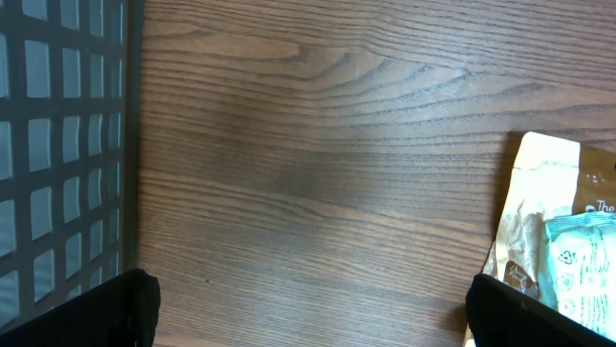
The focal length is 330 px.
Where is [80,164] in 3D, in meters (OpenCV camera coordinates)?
(-0.138, -0.005, 0.197)

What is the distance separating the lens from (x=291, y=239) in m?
0.292

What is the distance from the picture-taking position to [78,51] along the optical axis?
18.3 cm

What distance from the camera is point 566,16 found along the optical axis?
0.236 metres

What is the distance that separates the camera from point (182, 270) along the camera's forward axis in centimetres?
30.9

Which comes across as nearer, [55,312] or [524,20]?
[55,312]

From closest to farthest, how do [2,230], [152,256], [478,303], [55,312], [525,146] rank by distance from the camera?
[55,312] < [478,303] < [2,230] < [525,146] < [152,256]

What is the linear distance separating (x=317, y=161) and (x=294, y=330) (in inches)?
6.46

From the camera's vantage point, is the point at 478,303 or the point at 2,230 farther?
the point at 2,230

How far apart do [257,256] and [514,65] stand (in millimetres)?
263

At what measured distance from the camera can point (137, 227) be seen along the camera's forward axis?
0.302 m

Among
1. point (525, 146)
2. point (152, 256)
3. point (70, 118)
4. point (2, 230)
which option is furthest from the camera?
point (152, 256)

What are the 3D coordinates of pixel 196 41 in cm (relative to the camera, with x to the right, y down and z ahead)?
(-9.1, -10.7, 26.5)

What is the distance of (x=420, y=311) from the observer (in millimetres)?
295

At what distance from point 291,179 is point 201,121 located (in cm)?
9.1

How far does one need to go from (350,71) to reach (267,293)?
0.210m

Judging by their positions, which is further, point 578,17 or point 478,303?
point 578,17

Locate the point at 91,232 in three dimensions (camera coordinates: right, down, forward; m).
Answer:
(-0.145, 0.039, 0.218)

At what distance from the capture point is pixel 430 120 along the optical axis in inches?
10.25

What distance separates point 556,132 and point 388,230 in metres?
0.152

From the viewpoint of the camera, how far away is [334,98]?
0.866 feet

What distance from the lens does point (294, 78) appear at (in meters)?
0.264

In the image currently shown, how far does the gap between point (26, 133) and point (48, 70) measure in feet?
0.114
